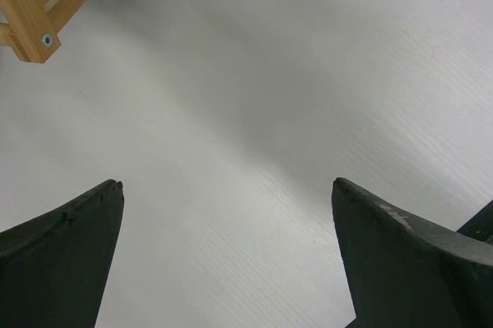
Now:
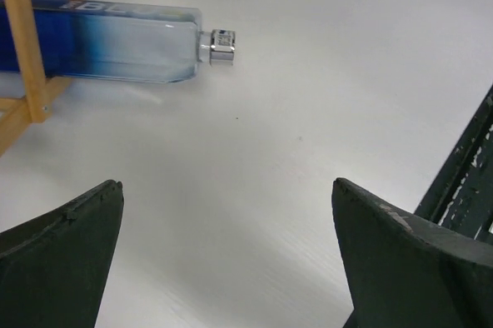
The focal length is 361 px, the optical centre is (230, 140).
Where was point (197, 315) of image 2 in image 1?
[289, 194]
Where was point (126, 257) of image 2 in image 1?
[218, 128]
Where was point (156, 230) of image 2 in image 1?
[249, 102]
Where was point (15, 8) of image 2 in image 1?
out of view
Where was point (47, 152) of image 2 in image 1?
[136, 12]
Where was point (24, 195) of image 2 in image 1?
[118, 57]
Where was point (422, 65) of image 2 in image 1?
out of view
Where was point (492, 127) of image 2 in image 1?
out of view
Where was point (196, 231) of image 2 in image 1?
[294, 106]
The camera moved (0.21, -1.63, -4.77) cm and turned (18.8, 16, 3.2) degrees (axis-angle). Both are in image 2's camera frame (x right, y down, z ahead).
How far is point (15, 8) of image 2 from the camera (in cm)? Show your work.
Same point in image 1: out of view, so can't triangulate
Estimated depth ≈ 26.0 cm
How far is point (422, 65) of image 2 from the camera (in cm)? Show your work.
Same point in image 1: out of view, so can't triangulate
Estimated depth ≈ 42.1 cm
